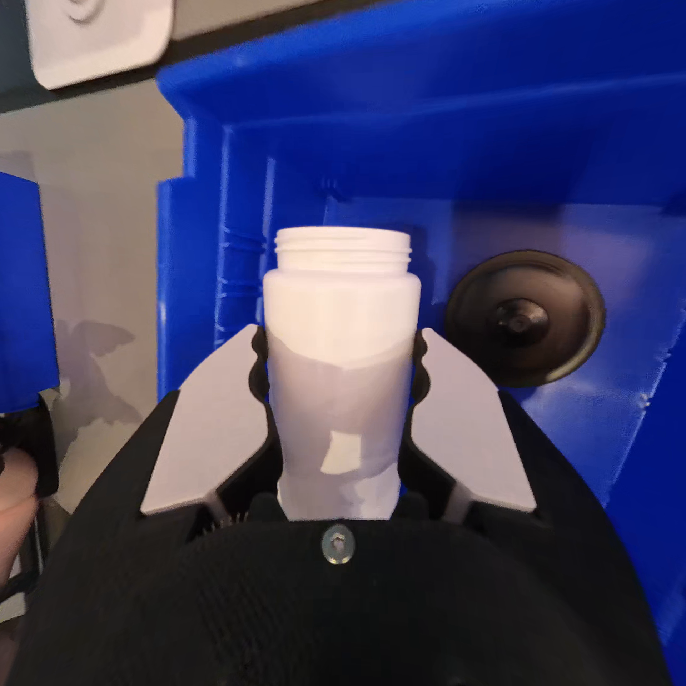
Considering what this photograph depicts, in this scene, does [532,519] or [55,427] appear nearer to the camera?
[532,519]

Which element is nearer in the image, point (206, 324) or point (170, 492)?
point (170, 492)

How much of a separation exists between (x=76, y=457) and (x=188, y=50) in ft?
1.717

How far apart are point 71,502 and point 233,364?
593 mm

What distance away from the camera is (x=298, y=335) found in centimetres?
11.1

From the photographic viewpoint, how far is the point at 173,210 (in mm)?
112

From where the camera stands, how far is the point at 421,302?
0.559 feet

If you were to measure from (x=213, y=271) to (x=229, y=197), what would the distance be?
3.4cm

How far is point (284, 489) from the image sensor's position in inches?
5.59

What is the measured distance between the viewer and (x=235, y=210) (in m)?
0.133

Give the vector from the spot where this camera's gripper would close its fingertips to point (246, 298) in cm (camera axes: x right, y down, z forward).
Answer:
(-4.9, -1.7, 0.7)

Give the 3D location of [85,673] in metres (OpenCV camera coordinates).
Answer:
(-0.033, 0.043, 0.037)

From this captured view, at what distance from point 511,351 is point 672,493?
77mm

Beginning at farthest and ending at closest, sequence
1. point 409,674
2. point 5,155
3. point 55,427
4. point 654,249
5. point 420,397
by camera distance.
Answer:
point 55,427 > point 5,155 > point 654,249 > point 420,397 > point 409,674

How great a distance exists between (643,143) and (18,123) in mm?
590

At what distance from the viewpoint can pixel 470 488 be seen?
0.063 metres

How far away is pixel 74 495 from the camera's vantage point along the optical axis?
1.492 feet

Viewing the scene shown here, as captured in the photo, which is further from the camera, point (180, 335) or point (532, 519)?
point (180, 335)

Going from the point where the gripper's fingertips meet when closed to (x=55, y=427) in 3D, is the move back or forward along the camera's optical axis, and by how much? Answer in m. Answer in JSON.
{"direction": "forward", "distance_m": 0.298}

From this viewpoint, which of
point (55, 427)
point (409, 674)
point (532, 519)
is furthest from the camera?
point (55, 427)

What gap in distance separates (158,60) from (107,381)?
0.332 m

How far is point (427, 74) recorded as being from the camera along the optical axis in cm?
7.9

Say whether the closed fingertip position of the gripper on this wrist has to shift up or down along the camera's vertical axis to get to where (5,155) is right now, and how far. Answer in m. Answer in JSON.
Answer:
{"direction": "up", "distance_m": 0.240}

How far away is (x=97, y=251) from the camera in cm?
31.9

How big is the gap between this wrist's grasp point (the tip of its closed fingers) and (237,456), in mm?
86

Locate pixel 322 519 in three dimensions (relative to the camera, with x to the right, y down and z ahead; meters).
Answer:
(-0.010, 0.084, 0.137)

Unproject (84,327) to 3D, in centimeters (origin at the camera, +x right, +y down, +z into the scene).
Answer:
(-32.1, -2.0, 35.7)
